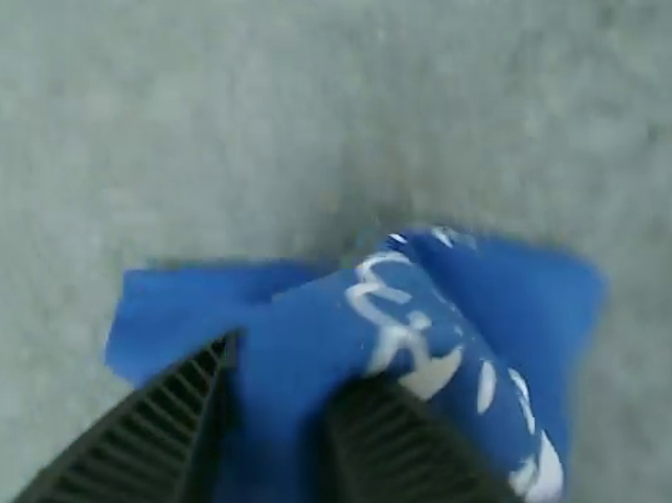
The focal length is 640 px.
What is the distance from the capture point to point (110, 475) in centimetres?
8.8

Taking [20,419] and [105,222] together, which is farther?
[105,222]

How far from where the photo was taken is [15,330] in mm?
296

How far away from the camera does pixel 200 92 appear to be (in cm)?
33.4

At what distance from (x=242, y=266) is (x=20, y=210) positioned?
12.5 cm

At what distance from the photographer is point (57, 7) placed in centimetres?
36.7

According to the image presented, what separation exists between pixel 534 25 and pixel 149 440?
11.72 inches

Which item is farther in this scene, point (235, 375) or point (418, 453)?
point (235, 375)

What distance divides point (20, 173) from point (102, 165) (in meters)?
0.045

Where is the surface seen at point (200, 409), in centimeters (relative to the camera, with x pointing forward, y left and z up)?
(10.8, 2.3, -2.7)

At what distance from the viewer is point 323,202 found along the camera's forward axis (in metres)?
0.303

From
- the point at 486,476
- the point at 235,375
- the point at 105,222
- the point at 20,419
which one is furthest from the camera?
the point at 105,222

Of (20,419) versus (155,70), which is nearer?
(20,419)

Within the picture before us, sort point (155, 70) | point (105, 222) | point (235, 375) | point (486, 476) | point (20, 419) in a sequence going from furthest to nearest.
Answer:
point (155, 70)
point (105, 222)
point (20, 419)
point (235, 375)
point (486, 476)

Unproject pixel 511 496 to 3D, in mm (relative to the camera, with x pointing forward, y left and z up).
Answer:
(86, -22, -32)

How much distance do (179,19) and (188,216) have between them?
0.403 ft

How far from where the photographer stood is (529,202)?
29.2 cm

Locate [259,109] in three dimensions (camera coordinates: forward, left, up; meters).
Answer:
(0.326, 0.039, 0.073)

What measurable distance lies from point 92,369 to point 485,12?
25.9cm

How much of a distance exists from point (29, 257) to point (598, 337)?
0.855 feet

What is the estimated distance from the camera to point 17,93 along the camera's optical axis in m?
0.346

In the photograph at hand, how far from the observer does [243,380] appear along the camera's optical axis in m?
0.120

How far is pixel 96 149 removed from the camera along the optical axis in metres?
0.328
